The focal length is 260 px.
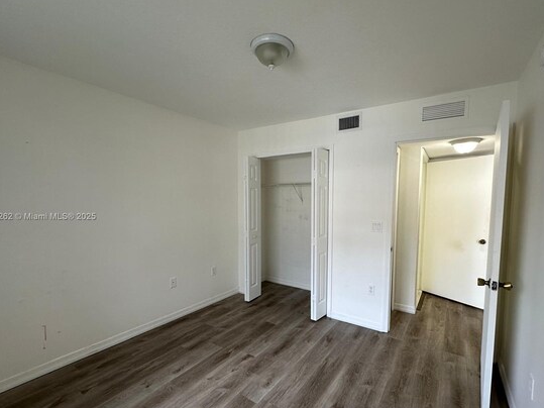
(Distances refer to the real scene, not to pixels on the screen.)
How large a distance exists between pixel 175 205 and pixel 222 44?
76.9 inches

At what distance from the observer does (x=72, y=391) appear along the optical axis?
6.59 feet

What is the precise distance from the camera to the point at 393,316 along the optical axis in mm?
3111

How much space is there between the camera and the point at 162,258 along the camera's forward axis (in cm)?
307

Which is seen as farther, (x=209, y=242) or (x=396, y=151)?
(x=209, y=242)

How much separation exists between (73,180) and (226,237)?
1931 millimetres

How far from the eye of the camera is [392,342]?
8.20 feet

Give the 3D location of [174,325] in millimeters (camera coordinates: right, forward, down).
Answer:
(-1130, 3019, 1433)

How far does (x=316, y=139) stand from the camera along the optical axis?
323 cm

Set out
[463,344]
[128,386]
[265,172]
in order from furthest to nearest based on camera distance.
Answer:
1. [265,172]
2. [463,344]
3. [128,386]

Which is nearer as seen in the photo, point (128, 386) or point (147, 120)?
point (128, 386)

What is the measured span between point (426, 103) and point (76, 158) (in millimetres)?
3313

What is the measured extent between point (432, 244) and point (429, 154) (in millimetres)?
1425

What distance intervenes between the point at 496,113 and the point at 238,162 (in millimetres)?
3111

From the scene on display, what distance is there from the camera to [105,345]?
256 cm

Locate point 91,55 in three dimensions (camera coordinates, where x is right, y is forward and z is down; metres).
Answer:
(-1.29, 2.01, -1.06)

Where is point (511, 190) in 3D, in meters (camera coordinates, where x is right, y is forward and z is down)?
(2.00, 2.01, -0.11)

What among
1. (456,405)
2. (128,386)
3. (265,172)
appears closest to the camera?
(456,405)

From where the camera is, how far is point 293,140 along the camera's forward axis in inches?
135

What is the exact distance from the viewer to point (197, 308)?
3410 mm

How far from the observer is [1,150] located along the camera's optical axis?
2.08 meters

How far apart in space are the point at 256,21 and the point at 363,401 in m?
2.63
